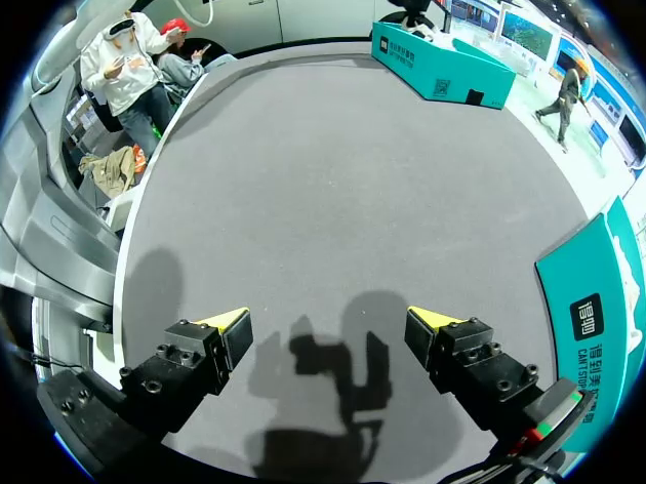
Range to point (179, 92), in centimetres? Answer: Roughly 98.5 centimetres.
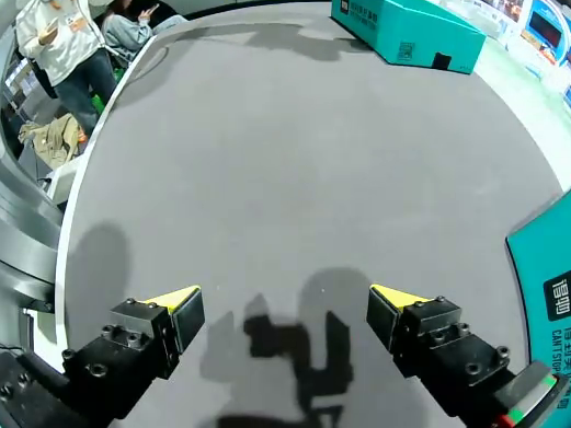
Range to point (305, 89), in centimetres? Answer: Roughly 33.7 centimetres.
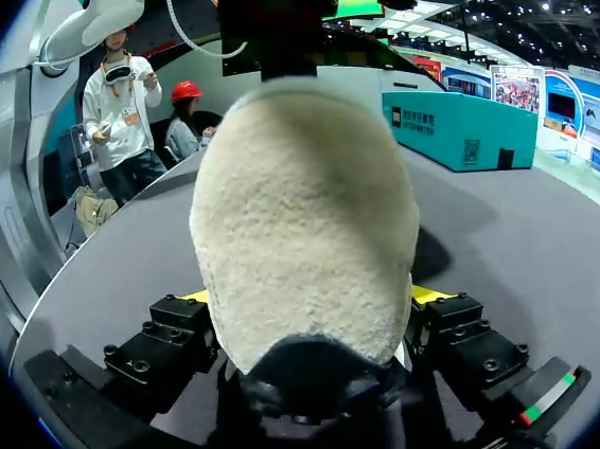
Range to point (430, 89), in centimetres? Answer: Roughly 213.2 centimetres.
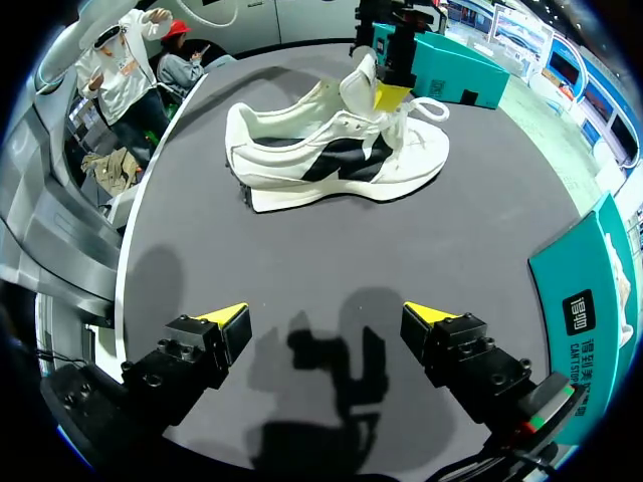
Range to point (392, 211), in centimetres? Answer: Roughly 25.2 centimetres.
